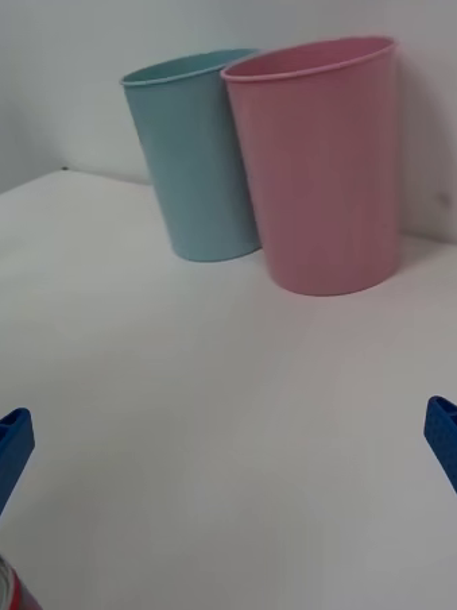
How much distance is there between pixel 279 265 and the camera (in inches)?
21.73

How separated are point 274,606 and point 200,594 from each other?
4.3cm

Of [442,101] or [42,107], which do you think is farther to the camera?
[42,107]

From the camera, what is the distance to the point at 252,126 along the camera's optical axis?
18.52 inches

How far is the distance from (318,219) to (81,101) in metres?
0.68

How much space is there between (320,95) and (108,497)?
1.142 ft

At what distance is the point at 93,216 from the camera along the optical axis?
862mm

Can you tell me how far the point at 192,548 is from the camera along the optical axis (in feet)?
1.09

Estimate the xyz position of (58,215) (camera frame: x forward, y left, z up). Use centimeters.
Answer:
(90.1, 29.2, 15.5)

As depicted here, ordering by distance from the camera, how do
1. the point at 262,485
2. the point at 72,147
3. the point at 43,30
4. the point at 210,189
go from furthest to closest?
the point at 72,147, the point at 43,30, the point at 210,189, the point at 262,485

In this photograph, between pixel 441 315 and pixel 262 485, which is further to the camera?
pixel 441 315

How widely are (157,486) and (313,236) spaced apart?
0.26 metres

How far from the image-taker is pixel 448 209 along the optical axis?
1.847ft

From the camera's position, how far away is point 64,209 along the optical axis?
3.026 feet

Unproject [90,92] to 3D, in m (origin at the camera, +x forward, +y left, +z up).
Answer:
(0.939, 0.251, 0.388)

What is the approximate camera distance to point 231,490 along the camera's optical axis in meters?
0.36

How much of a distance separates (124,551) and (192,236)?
0.38 metres

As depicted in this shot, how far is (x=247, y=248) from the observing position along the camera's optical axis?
64.4 cm

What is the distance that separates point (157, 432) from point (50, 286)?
0.33 meters

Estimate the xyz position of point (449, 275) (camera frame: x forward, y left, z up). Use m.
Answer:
(0.524, -0.219, 0.029)

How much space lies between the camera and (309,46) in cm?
54.3

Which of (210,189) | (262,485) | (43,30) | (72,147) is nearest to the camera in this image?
(262,485)
